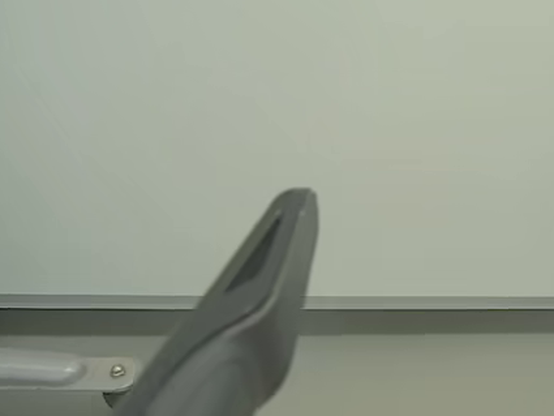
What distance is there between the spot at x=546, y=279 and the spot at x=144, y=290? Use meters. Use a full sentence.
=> The vector from the spot at x=546, y=279 to the spot at x=144, y=290 has a length of 0.50 meters.
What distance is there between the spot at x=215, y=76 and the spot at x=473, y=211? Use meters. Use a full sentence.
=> The vector from the spot at x=215, y=76 to the spot at x=473, y=211 has a length of 0.33 meters.
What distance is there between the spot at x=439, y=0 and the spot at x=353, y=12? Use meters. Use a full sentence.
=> The vector from the spot at x=439, y=0 to the spot at x=353, y=12 has a length of 0.09 meters.
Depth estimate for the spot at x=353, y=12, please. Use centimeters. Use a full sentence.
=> In this image, the depth of the spot at x=353, y=12 is roughly 64 centimeters.
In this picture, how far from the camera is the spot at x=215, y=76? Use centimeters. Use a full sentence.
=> Relative to the camera, the spot at x=215, y=76 sits at a depth of 68 centimeters.
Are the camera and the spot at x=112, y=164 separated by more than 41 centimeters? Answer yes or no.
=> Yes
